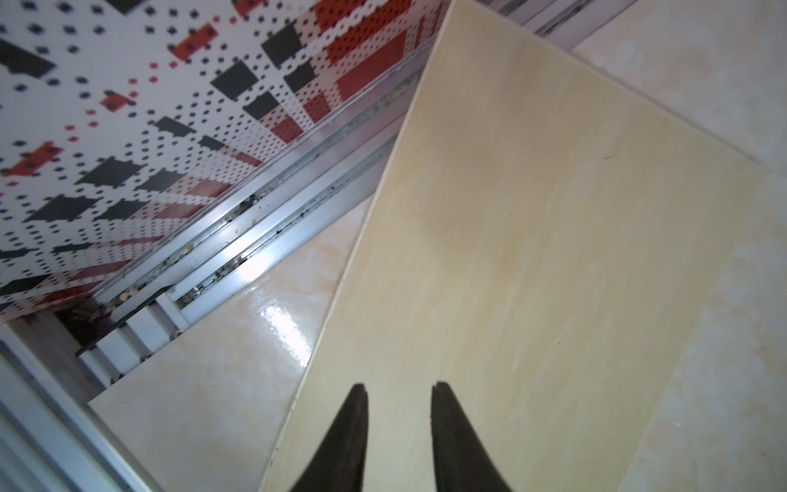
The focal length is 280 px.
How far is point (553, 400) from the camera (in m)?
0.236
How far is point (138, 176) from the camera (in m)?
0.161
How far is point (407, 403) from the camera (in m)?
0.230
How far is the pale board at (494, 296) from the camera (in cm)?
24.2
